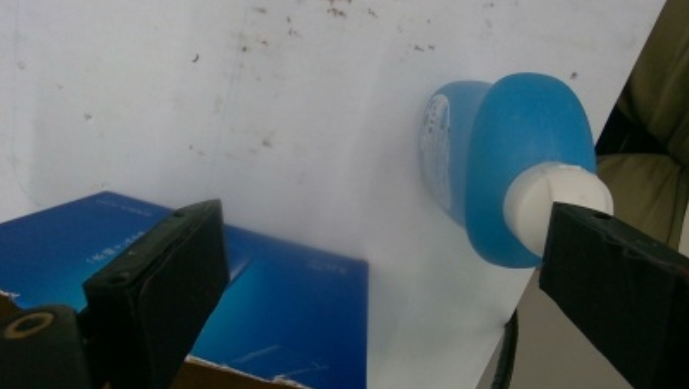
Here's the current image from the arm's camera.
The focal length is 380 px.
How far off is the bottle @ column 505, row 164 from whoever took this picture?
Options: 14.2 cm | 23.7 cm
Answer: 14.2 cm
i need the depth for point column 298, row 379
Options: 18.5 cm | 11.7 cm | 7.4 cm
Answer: 18.5 cm
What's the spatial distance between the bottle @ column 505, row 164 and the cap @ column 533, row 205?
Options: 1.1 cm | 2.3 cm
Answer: 2.3 cm
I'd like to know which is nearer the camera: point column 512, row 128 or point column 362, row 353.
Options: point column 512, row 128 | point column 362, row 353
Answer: point column 512, row 128
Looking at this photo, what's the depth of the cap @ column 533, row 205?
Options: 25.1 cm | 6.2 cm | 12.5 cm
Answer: 12.5 cm
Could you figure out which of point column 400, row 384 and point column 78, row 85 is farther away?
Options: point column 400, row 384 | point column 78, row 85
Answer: point column 400, row 384
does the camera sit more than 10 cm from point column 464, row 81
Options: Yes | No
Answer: Yes
